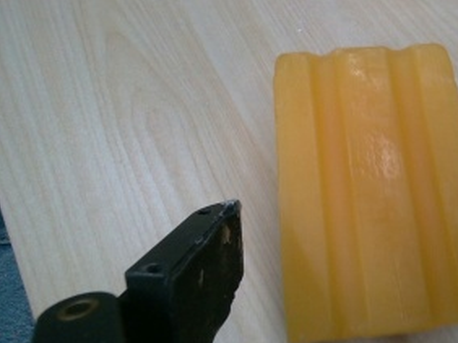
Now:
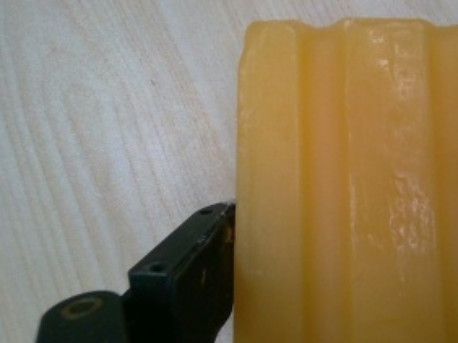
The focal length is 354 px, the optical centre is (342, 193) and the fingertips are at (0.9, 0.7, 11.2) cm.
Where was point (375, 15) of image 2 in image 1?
[354, 45]
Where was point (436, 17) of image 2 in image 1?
[391, 44]
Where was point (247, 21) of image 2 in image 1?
[269, 62]
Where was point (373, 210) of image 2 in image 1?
[362, 154]
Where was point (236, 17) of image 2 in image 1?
[261, 60]
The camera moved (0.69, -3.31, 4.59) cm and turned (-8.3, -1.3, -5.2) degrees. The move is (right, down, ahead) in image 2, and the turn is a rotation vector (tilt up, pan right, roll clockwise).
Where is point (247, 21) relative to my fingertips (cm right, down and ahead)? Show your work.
Same point in image 1: (269, 62)
Lens distortion: small
Corrected for the turn = (269, 62) rotated by (8.3, 1.3, 5.2) degrees = (288, -6)
Shift in x = 288 − 247 = 41 px
Pixels from centre = 288 − 342 = -54 px
Depth = (focal length × move right − pixels from centre × move ahead) / shift = (354 × 0.69 − (-54) × 4.59) / 41 = (244.26 − (-247.86)) / 41 = 492.12 / 41 = 12.0 cm
Right of the camera = (x − centre x) × depth / focal length = (247 − 342) × 12.0 / 354 = -3.2 cm
Down from the camera = (y − centre y) × depth / focal length = (21 − 193) × 12.0 / 354 = -5.8 cm
Offset = (right, down, depth) − fingertips = (-3.2, -5.8, 12.0) − (0.9, 0.7, 11.2) = (-4.1, -6.5, 0.8) cm
Is that point where the fingertips would close? no
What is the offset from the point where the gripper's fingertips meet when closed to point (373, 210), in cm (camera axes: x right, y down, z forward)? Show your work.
Same point in image 1: (362, 154)
Lens distortion: small
Corrected for the turn = (362, 154) rotated by (8.3, 1.3, 5.2) degrees = (377, 103)
Shift in y = 103 − 210 = -107 px
Pixels from centre = 103 − 193 = -90 px
Depth = (focal length × move down − pixels from centre × move ahead) / shift = (354 × (-3.31) − (-90) × 4.59) / (-107) = (-1171.74 − (-413.1)) / (-107) = -758.64 / (-107) = 7.1 cm
Right of the camera = (x − centre x) × depth / focal length = (373 − 342) × 7.1 / 354 = 0.6 cm
Down from the camera = (y − centre y) × depth / focal length = (210 − 193) × 7.1 / 354 = 0.3 cm
Offset = (right, down, depth) − fingertips = (0.6, 0.3, 7.1) − (0.9, 0.7, 11.2) = (-0.3, -0.4, -4.1) cm
Is that point where the fingertips would close? maybe
